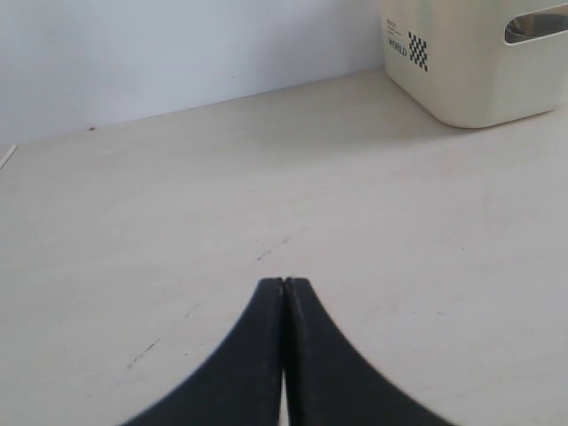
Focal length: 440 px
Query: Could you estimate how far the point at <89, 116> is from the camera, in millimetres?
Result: 659 mm
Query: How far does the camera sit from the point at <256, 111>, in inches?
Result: 24.4 in
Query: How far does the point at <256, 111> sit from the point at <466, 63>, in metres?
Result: 0.286 m
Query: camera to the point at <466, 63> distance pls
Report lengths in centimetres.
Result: 43.3 cm
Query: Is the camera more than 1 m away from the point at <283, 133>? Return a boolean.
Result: False
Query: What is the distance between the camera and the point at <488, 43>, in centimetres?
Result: 41.4 cm
